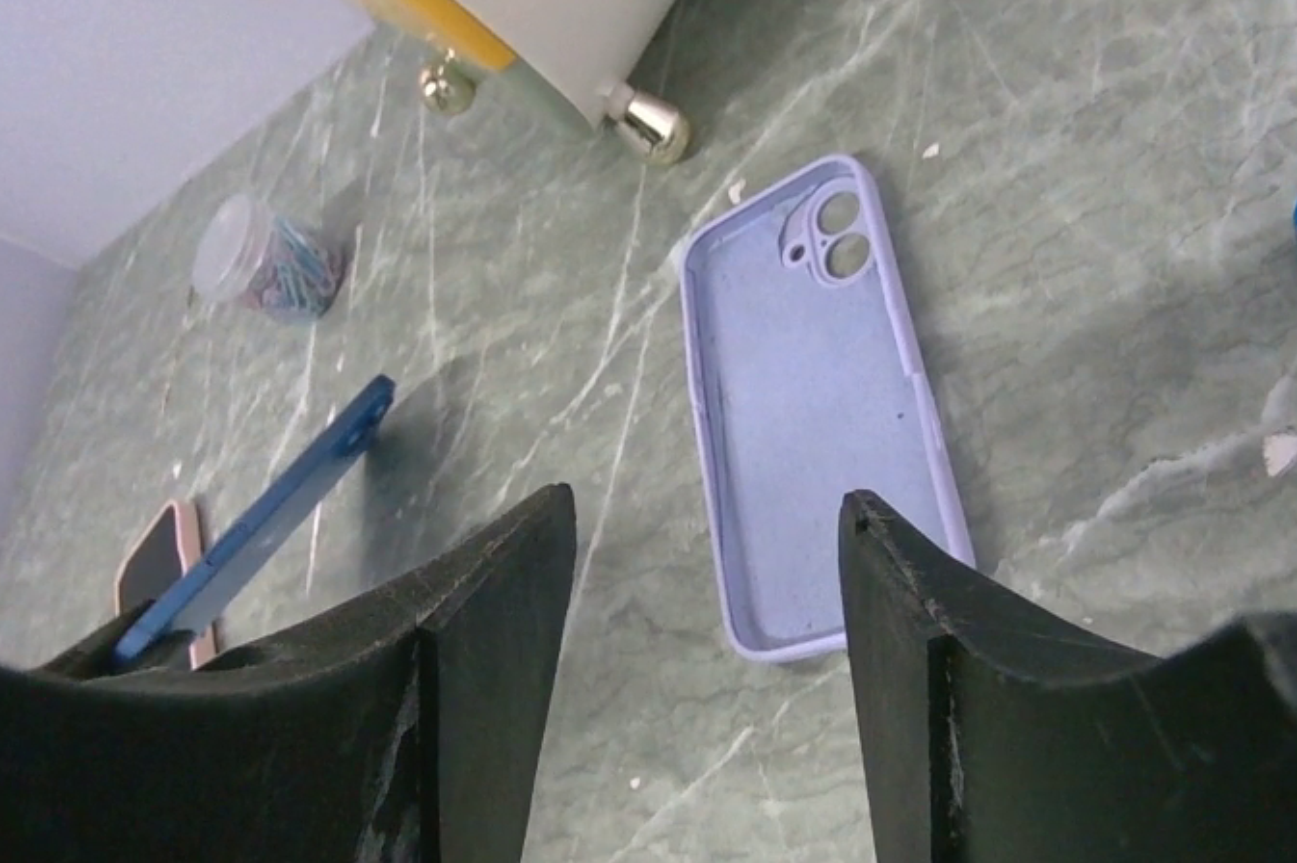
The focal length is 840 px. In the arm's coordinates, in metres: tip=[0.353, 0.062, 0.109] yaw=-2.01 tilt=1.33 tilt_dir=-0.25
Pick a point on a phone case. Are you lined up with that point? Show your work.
Phone case: pixel (814, 405)
Where the gripper would land if lowered straight down: (938, 587)
Offset right in the picture ≈ -0.033 m
Offset up in the picture ≈ 0.058 m
Picture right, in the arm's axes = (cos(yaw), sin(yaw)) = (cos(-2.01), sin(-2.01)) = (-0.425, -0.905)
Picture up, in the arm's axes = (-sin(yaw), cos(yaw)) = (0.905, -0.425)
Move = offset right × picture right + offset up × picture up = -0.033 × (-0.425, -0.905) + 0.058 × (0.905, -0.425) = (0.067, 0.005) m
New position = tip + move = (0.353, 0.062) + (0.067, 0.005) = (0.420, 0.067) m
Distance to move = √(0.067² + 0.005²) = 0.067 m
Lined up (within 0.02 m)? 0.067 ≥ 0.02, so no
